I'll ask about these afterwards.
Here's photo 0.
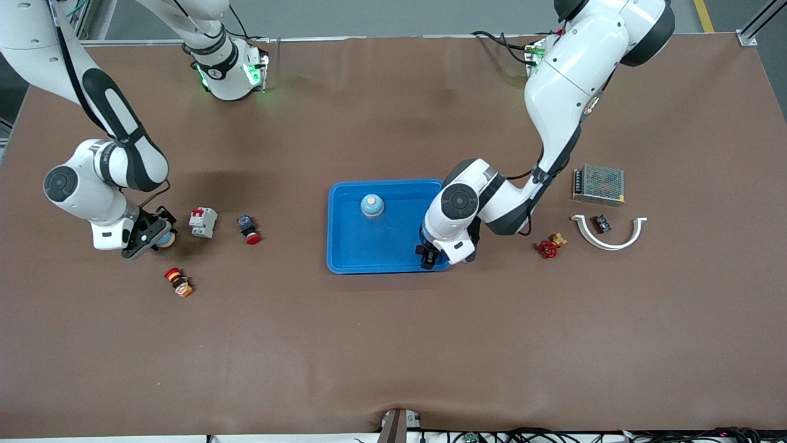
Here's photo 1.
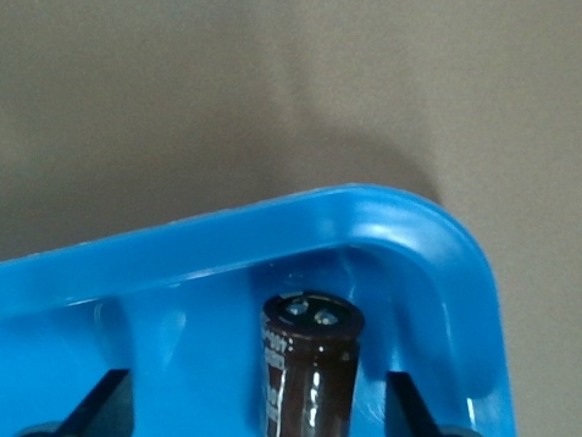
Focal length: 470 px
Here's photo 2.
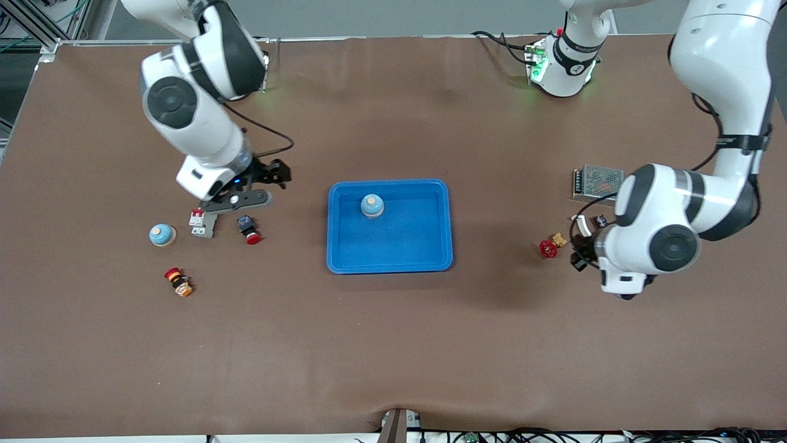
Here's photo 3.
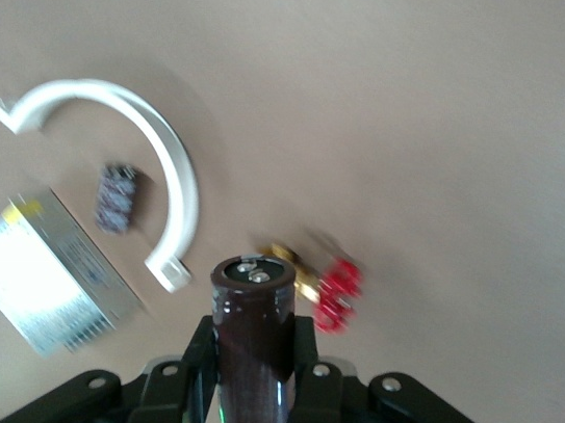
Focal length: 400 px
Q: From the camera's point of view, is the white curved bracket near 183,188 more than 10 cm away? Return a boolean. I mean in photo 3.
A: True
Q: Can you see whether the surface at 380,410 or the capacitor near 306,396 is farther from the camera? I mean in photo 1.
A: The surface at 380,410
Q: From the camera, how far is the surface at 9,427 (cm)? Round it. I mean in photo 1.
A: Approx. 17 cm
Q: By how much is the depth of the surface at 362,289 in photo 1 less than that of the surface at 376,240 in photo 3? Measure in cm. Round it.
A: 14 cm
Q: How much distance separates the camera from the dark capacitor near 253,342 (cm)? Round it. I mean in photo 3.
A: Approx. 13 cm
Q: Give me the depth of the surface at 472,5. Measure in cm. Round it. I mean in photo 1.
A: Approx. 13 cm
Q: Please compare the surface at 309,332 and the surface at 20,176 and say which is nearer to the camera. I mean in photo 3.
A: The surface at 309,332
